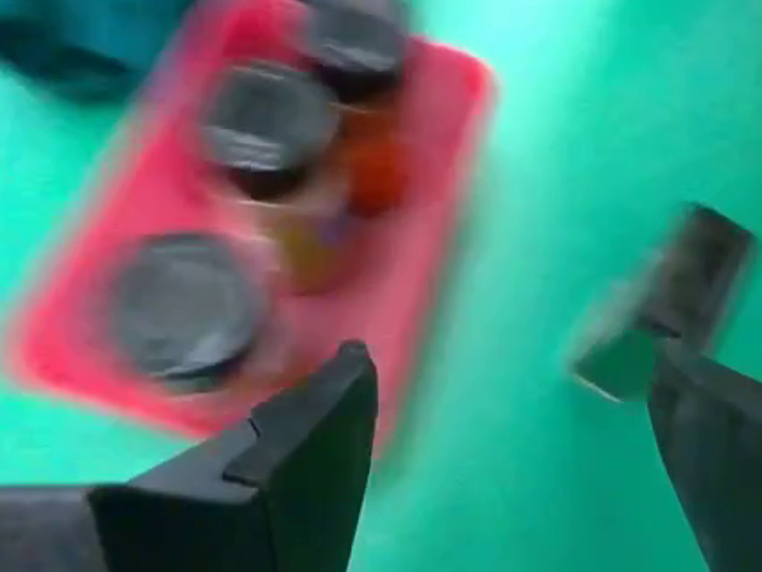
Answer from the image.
Prompt: I need the distance from the fingertips to the small spice container at (275,119).
[a] 8.3 inches [b] 4.8 inches
Response: b

Prompt: Is the spice jar at (194,327) found on the right side of the jaws from the camera's view?
[a] Yes [b] No
Response: b

Prompt: sideways offset the pink tray at (155,201) vs gripper
[a] right 5.4 inches [b] left 5.4 inches
Response: b

Prompt: How far is the pink tray at (155,201) from where the picture was taken?
[a] 9.5 inches [b] 5.6 inches [c] 3.4 inches [d] 2.0 inches
Response: a

Prompt: If the gripper moves 4 inches in the direction it points, is it still short of the spice jar at (194,327), or not?
[a] No [b] Yes
Response: a

